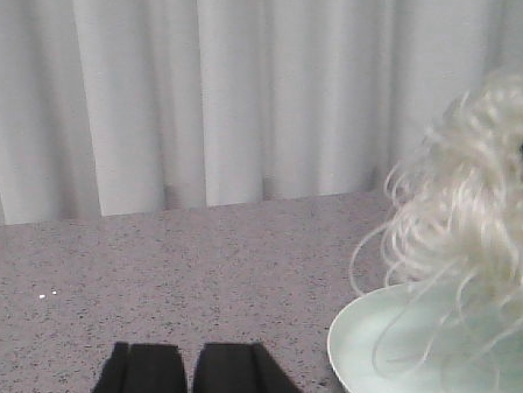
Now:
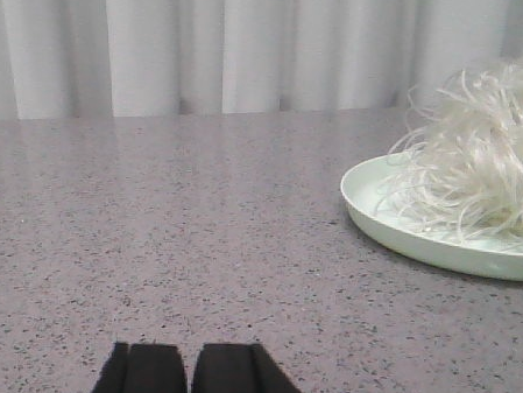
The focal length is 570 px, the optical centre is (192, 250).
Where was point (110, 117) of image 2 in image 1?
[98, 215]
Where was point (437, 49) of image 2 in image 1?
[412, 129]
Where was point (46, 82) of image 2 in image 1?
[31, 188]
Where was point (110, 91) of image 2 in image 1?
[95, 189]
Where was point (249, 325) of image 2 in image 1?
out of view
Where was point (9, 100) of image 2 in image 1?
out of view
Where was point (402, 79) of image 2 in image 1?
[380, 156]
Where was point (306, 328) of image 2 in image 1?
out of view
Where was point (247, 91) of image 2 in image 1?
[230, 182]
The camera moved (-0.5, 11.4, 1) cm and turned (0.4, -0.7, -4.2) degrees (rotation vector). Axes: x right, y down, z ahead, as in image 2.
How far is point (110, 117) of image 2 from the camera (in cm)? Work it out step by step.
In image 1: (98, 215)
Lens distortion: small
Corrected for the turn = (98, 215) rotated by (-0.4, 0.7, 4.2) degrees = (108, 213)
Shift in y = 213 − 117 = 96 px
Pixels from centre = 213 − 250 = -37 px
Depth = (focal length × move down − pixels from centre × move ahead) ÷ shift = (570 × 11.4 − (-37) × 1) ÷ 96 = (6498 − (-37)) ÷ 96 = 6535 ÷ 96 = 68.1 cm
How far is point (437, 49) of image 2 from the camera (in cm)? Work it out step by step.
In image 1: (412, 129)
Lens distortion: small
Corrected for the turn = (412, 129) rotated by (-0.4, 0.7, 4.2) degrees = (428, 149)
Shift in y = 149 − 49 = 100 px
Pixels from centre = 149 − 250 = -101 px
Depth = (focal length × move down − pixels from centre × move ahead) ÷ shift = (570 × 11.4 − (-101) × 1) ÷ 100 = (6498 − (-101)) ÷ 100 = 6599 ÷ 100 = 66.0 cm
